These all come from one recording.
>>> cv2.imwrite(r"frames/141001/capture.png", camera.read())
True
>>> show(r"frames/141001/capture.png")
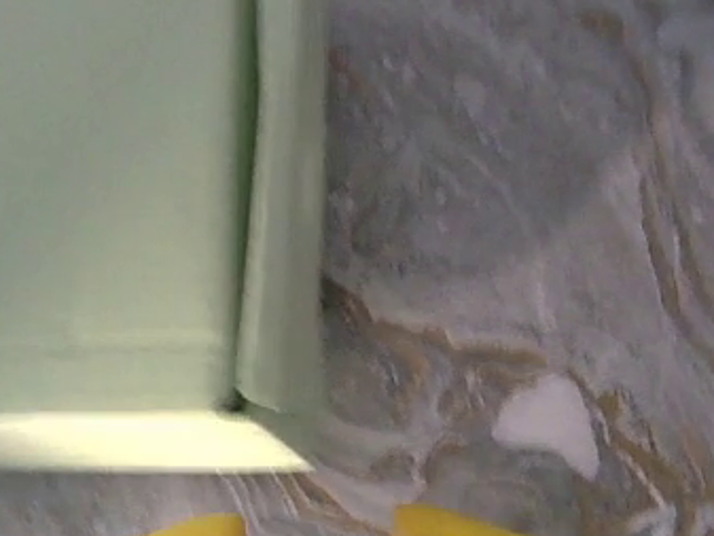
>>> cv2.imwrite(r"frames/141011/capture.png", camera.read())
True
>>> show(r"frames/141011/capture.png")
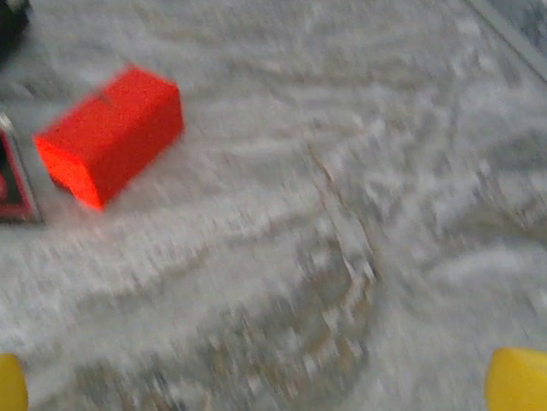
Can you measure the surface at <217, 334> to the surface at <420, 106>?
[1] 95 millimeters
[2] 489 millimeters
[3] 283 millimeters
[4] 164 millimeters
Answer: 4
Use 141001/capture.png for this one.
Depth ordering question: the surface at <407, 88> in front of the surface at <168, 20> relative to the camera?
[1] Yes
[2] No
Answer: 2
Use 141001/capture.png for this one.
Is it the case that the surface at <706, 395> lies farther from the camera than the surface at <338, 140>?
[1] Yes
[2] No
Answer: 2
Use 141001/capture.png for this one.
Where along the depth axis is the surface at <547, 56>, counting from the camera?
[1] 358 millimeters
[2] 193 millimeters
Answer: 2
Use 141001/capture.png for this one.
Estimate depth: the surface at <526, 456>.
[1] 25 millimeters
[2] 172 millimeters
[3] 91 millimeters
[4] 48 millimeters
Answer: 2
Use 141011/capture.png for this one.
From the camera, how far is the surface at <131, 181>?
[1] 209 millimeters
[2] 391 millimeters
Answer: 1
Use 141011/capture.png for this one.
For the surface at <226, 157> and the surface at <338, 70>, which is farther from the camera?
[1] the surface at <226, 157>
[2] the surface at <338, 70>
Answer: 2
